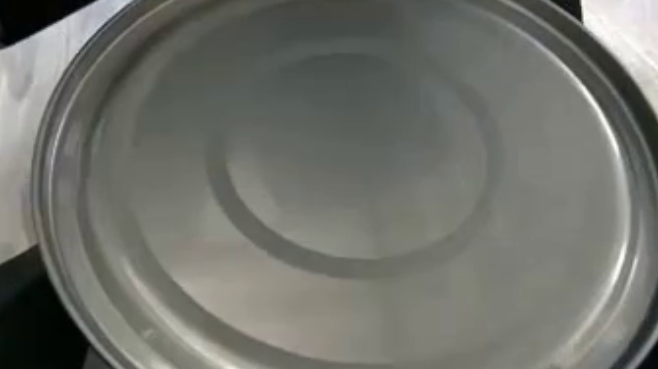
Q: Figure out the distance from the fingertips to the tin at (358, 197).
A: I'd put it at 0.9 in.
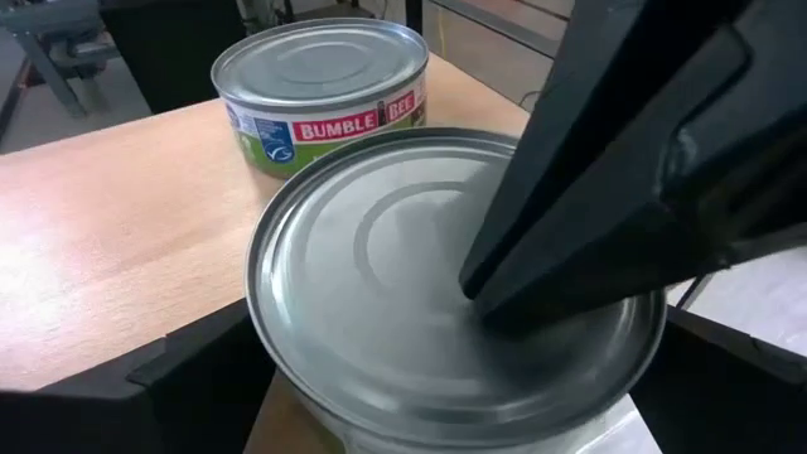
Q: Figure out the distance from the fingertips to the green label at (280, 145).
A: I'd put it at 3.4 in.
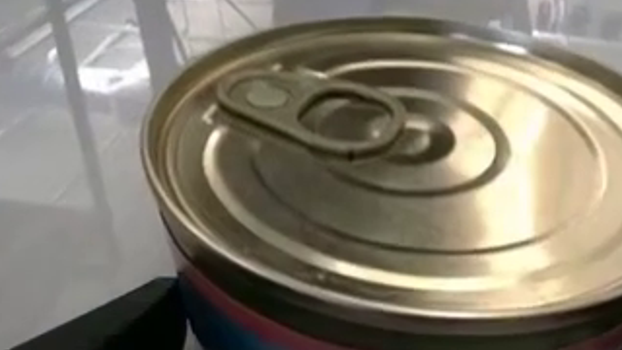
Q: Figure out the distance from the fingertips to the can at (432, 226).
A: I'd put it at 1.3 in.
